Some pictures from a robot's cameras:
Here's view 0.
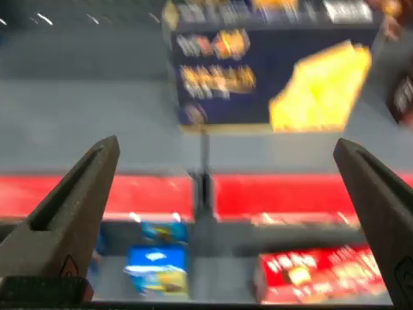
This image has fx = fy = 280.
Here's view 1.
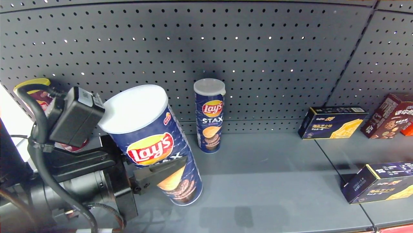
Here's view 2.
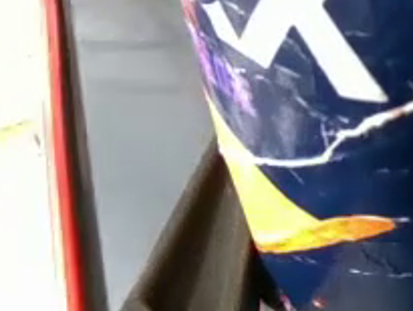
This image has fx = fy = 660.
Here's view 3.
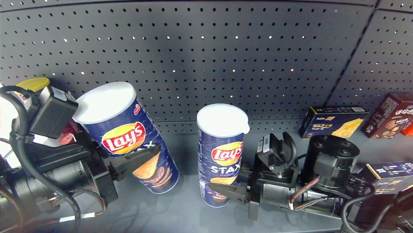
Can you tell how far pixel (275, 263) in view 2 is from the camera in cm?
8.7 centimeters
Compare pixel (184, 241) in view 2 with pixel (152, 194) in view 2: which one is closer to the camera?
pixel (184, 241) in view 2
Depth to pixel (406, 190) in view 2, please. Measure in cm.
6.6 centimeters
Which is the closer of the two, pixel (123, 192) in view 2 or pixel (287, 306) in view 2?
pixel (287, 306) in view 2
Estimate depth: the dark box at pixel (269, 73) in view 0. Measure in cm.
23.4 centimeters
